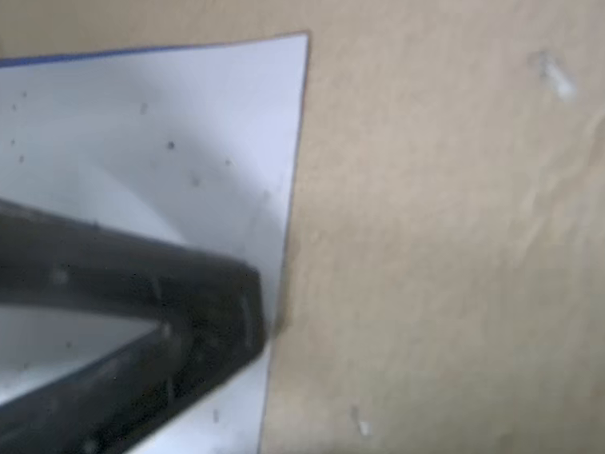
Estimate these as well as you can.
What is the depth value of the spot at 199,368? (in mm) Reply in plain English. Roughly 84 mm from the viewpoint.
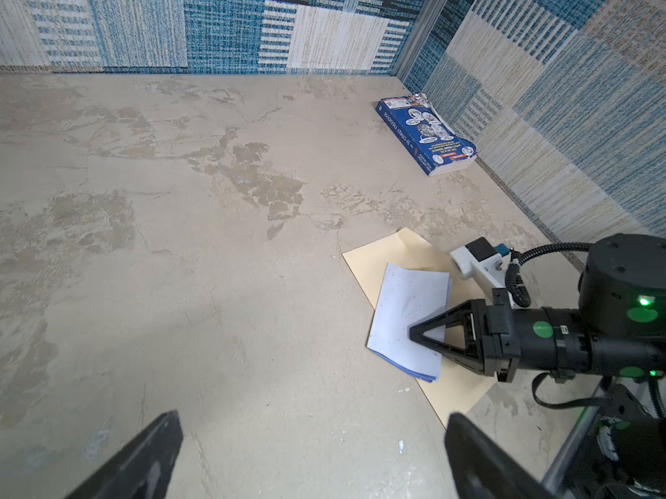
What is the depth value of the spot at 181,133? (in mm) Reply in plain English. Roughly 391 mm from the viewpoint.
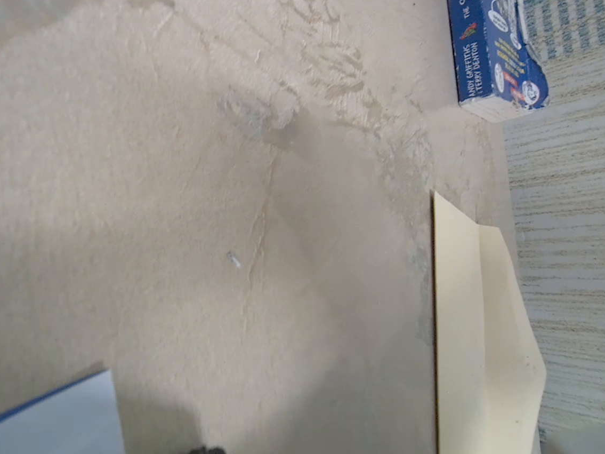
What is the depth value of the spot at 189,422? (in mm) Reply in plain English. Roughly 94 mm from the viewpoint.
